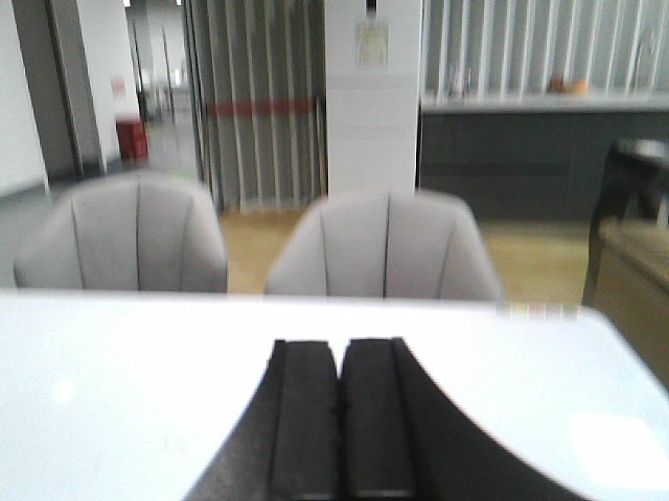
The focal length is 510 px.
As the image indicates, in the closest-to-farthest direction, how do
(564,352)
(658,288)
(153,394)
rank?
(153,394), (564,352), (658,288)

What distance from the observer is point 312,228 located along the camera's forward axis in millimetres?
1134

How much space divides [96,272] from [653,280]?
4.809ft

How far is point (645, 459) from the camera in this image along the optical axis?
1.945 feet

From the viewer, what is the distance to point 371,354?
11.2 centimetres

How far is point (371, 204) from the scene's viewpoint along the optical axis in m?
1.151

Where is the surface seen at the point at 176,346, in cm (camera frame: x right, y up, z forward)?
(-25.1, -17.5, 83.8)

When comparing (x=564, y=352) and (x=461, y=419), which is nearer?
(x=461, y=419)

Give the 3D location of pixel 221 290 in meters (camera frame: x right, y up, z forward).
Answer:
(-0.257, -0.122, 1.205)

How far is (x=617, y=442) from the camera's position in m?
0.621

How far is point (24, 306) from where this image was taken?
98.1cm

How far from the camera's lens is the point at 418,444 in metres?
0.081

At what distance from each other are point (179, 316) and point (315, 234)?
34.6cm

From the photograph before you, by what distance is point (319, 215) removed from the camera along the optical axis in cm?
114.5

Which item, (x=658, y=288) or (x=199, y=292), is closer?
(x=199, y=292)

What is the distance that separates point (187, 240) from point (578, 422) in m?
0.918

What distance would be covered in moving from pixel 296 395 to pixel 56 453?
651 mm

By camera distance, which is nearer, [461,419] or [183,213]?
[461,419]

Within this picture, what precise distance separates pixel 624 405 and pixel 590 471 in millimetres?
151

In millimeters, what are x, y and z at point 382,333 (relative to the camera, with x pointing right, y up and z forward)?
(85, -160, 863)

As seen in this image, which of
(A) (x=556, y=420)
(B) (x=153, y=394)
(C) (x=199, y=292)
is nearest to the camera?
(A) (x=556, y=420)

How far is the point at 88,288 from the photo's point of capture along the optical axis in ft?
4.236

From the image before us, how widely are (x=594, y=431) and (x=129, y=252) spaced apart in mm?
1097
